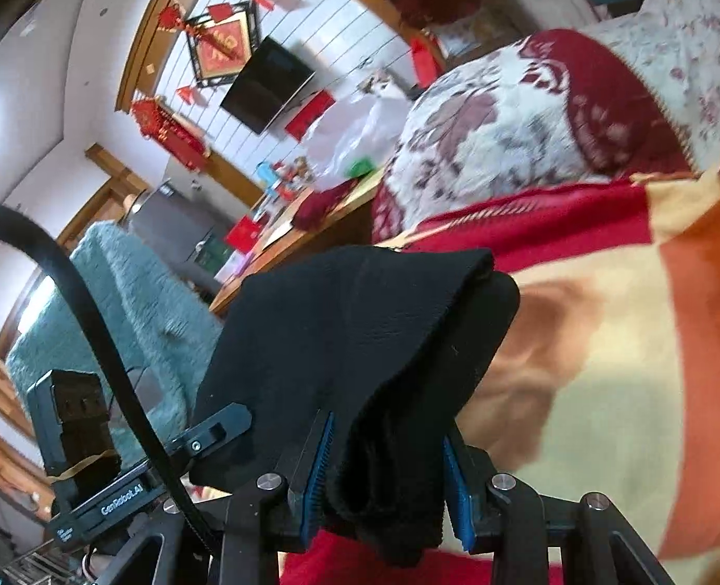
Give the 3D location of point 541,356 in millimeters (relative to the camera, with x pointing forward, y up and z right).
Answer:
(196, -42, 127)

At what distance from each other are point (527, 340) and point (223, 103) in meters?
2.578

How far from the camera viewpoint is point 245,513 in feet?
0.196

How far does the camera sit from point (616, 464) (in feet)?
0.386

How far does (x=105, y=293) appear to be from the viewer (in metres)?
0.563

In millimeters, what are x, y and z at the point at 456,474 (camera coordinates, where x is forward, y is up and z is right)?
(75, -50, 27)

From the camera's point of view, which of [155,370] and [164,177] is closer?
[155,370]

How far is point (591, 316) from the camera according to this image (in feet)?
0.599

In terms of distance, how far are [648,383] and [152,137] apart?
3348 millimetres

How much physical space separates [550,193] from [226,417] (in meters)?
0.385

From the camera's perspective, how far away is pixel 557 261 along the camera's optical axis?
0.243 m

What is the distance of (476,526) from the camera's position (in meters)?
0.056

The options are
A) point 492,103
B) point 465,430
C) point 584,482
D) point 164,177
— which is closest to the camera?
point 584,482

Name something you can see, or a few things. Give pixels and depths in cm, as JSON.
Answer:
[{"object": "teal fluffy cloth", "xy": [120, 303], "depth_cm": 57.4}, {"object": "pants", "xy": [354, 334], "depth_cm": 13.3}]

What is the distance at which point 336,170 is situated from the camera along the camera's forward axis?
2.671 ft

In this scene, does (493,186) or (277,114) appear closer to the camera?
(493,186)

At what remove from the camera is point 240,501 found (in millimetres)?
64

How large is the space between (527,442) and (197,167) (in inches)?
124.19
